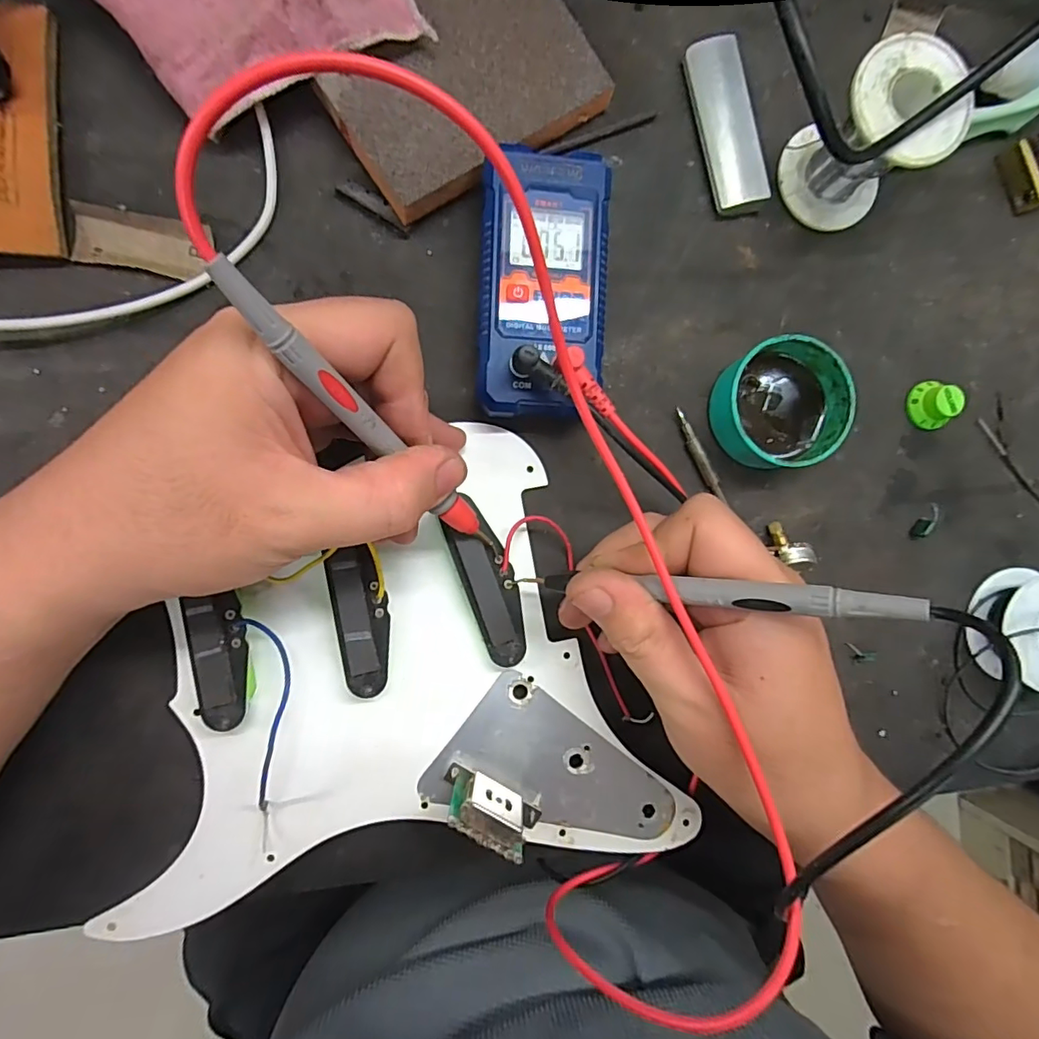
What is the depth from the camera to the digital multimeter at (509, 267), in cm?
24.2
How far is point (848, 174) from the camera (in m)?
0.218
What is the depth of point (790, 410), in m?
0.242
